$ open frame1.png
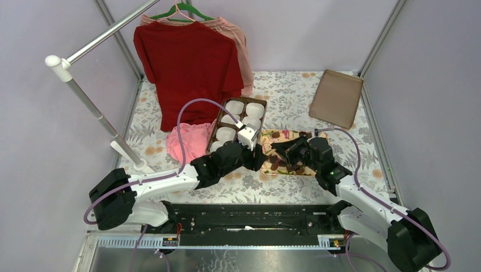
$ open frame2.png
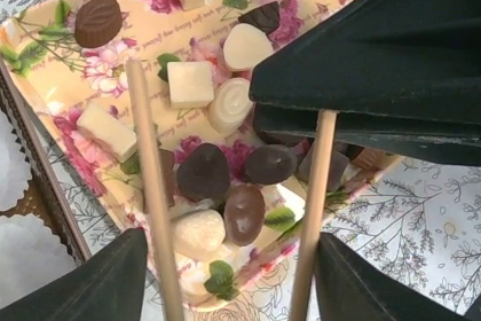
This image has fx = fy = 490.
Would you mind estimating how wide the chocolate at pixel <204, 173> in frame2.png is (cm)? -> Something like 3.2 cm.
